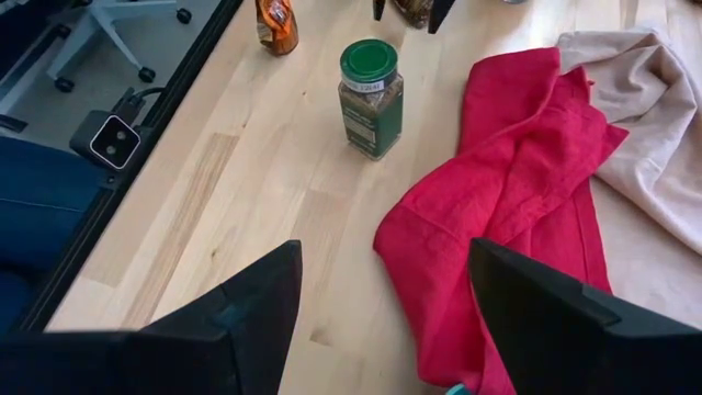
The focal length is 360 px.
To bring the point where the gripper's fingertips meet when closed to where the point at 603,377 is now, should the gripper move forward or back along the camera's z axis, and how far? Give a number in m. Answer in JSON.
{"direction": "back", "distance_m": 0.051}

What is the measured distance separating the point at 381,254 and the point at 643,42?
0.321 metres

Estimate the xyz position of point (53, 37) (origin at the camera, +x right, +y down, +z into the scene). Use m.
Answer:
(-1.486, -0.802, 1.776)

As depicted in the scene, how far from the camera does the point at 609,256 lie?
0.954 ft

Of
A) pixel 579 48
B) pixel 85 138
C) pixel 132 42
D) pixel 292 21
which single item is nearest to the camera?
pixel 85 138

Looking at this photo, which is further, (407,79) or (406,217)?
(407,79)

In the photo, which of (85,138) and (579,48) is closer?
(85,138)

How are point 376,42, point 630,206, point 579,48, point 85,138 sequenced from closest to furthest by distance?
point 376,42 → point 630,206 → point 85,138 → point 579,48

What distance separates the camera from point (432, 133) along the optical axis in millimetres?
364

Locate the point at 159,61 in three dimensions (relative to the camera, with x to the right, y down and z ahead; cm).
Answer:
(-90.1, -64.5, 168.5)

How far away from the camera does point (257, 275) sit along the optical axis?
0.079 metres

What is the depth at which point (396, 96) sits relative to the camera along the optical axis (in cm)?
29.6

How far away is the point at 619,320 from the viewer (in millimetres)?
61

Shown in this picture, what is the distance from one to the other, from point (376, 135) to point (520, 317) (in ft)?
0.831

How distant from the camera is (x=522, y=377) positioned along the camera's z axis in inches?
3.14

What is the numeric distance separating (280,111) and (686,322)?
40.2cm

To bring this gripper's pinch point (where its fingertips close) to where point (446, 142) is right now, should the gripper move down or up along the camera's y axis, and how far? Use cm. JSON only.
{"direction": "up", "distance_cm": 7.4}

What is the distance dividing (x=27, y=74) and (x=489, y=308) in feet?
7.750

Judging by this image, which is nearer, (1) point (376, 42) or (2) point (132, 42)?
(1) point (376, 42)

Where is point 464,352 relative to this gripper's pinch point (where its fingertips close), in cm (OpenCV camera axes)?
(6.1, 7.7, 11.0)

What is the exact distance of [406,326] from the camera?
28.7 cm

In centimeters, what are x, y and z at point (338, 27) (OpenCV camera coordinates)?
(-1.3, -21.4, 44.8)

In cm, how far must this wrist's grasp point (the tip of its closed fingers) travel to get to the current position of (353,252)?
21.1

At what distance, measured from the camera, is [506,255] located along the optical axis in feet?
0.305

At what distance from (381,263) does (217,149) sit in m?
0.214

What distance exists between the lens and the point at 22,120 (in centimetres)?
161.8

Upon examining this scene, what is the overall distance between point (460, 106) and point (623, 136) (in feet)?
0.480
